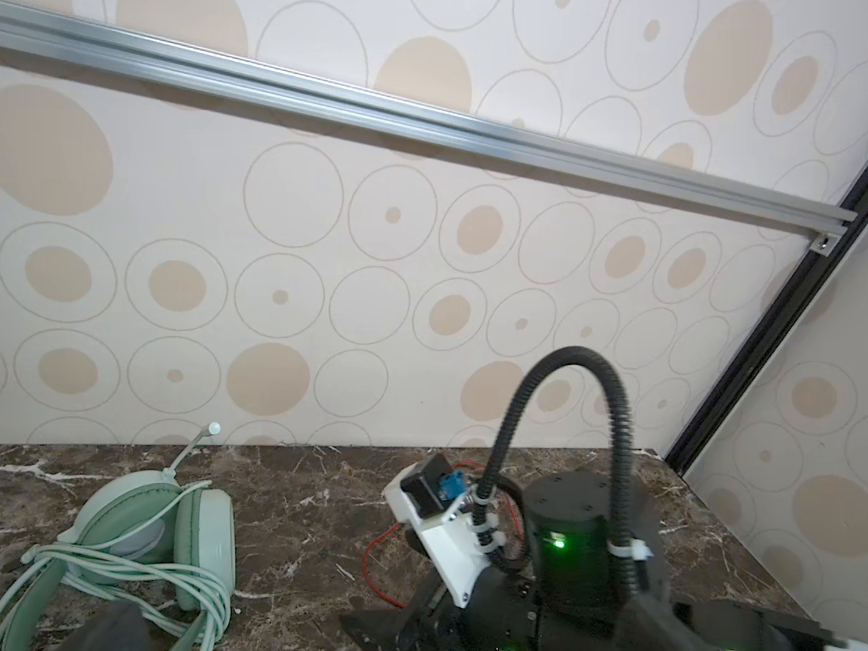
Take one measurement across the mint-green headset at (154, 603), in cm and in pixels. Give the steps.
Physical size ≈ 16.9 cm
Edges: (42, 546), (219, 637)
Apparent size = sqrt((219 - 42)^2 + (637 - 546)^2) = 199 px
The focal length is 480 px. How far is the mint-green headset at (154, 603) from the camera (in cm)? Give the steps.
Distance = focal length * physical size / apparent size = 480 * 16.9 / 199 = 40.8 cm
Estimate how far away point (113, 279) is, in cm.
50.7
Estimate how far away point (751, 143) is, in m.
0.598
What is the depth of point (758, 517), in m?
0.786
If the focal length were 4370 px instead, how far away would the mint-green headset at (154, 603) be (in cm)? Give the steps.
Distance = focal length * physical size / apparent size = 4370 * 16.9 / 199 = 371.1 cm
